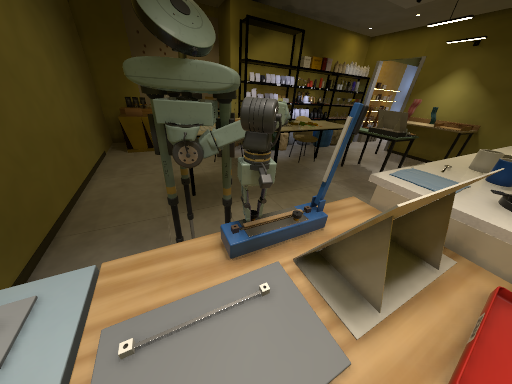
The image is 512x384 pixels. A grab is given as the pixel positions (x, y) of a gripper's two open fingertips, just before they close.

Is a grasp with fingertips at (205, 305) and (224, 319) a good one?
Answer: No

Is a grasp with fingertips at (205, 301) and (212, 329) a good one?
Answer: Yes

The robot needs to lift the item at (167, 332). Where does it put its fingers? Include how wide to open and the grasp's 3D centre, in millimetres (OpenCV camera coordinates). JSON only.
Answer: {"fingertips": [[204, 307], [208, 324]], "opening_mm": 31, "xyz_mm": [-92, 230, 336]}

